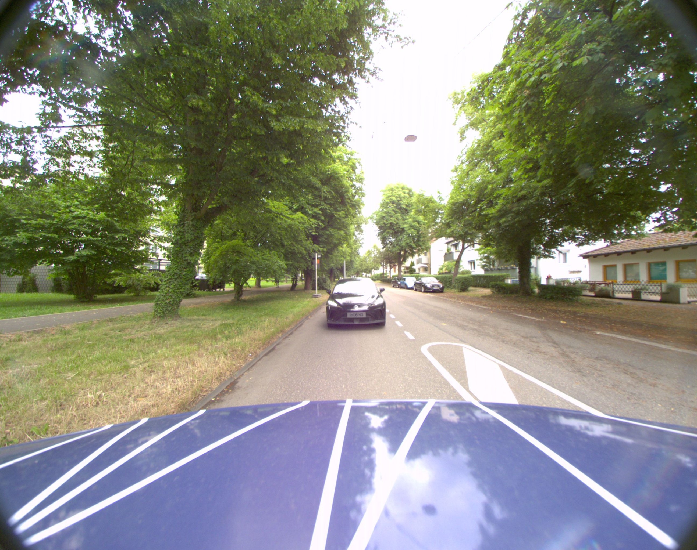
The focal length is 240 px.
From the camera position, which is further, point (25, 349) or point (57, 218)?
point (57, 218)

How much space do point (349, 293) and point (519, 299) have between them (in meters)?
10.3

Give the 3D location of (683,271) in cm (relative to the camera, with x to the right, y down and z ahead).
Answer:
(1729, -33, 1266)

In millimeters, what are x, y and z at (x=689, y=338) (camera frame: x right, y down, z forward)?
(8441, 1513, 6081)

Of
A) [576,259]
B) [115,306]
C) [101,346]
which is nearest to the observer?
[101,346]

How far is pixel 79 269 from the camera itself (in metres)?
12.8

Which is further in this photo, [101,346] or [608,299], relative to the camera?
[608,299]

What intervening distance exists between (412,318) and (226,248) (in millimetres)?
7777

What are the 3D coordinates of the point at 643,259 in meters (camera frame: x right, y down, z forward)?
(17.06, -1.09, 14.24)

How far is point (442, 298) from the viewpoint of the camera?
16.8m

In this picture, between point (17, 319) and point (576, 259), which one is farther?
point (576, 259)

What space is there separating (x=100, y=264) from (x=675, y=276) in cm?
2908

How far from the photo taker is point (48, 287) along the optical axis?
56.0ft

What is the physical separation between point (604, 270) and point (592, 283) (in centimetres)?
135

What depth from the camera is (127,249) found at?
40.8 feet

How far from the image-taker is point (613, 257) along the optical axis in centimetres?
1575

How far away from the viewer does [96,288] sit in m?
13.6

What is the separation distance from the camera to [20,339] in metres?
5.71

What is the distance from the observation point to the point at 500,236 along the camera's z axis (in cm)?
1091

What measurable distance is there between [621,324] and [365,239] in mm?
47041

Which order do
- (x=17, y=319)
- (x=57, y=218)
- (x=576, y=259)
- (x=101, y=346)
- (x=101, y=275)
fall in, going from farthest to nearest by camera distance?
(x=576, y=259)
(x=101, y=275)
(x=57, y=218)
(x=17, y=319)
(x=101, y=346)

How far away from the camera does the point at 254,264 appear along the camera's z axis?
10.1 metres

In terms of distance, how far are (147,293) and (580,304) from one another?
25.1 meters
